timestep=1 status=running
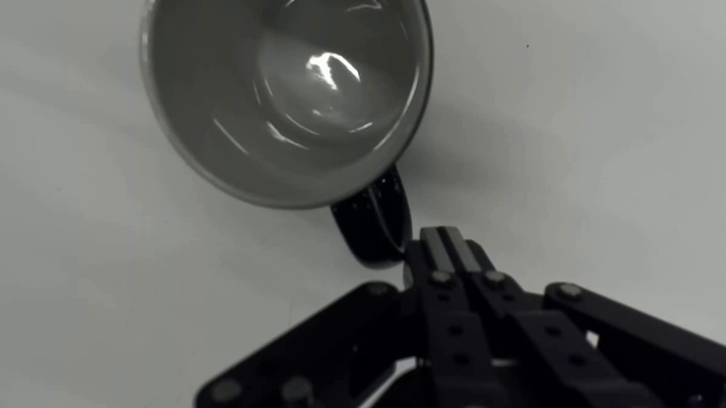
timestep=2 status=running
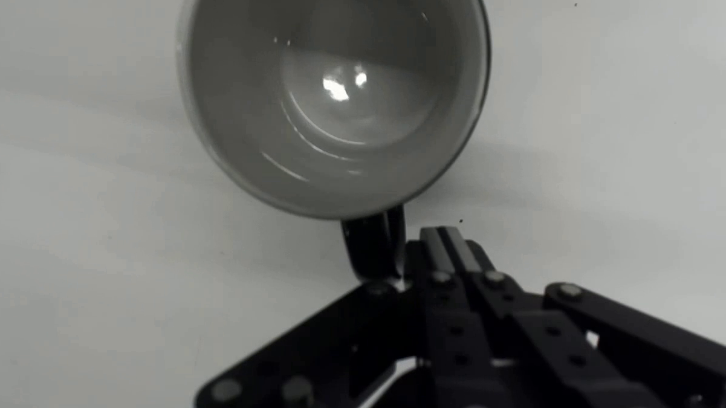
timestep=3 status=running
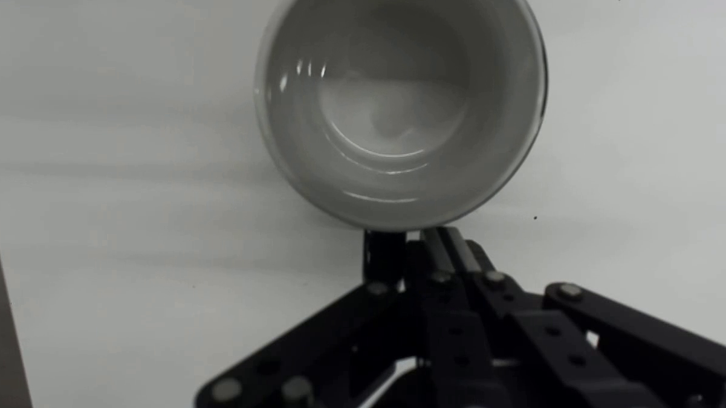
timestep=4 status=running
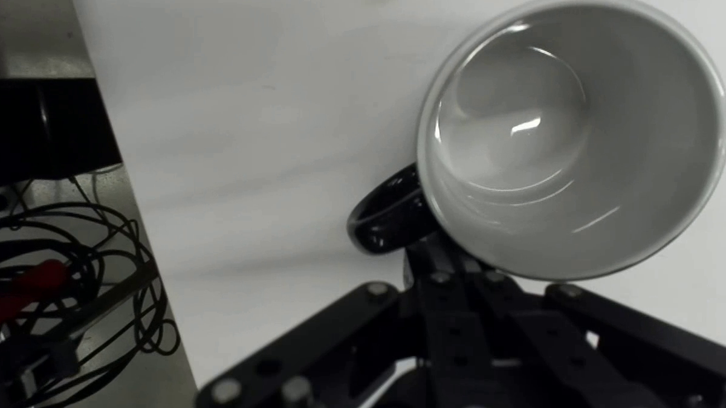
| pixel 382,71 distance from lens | 22.6 cm |
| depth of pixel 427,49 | 21.9 cm |
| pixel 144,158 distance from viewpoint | 26.3 cm |
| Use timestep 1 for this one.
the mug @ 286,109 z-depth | 21.1 cm |
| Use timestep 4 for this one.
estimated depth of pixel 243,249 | 26.9 cm |
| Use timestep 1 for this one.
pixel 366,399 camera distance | 11.4 cm |
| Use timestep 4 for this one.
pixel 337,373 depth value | 9.8 cm |
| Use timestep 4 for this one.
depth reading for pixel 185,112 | 25.0 cm |
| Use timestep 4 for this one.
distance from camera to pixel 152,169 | 26.4 cm |
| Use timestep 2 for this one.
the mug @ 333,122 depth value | 20.8 cm |
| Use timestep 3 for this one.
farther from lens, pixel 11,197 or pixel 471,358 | pixel 11,197 |
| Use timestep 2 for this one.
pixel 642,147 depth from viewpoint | 20.4 cm |
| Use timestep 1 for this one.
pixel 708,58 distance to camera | 19.0 cm |
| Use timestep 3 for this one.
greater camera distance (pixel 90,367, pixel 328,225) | pixel 90,367 |
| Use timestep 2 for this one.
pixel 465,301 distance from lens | 11.8 cm |
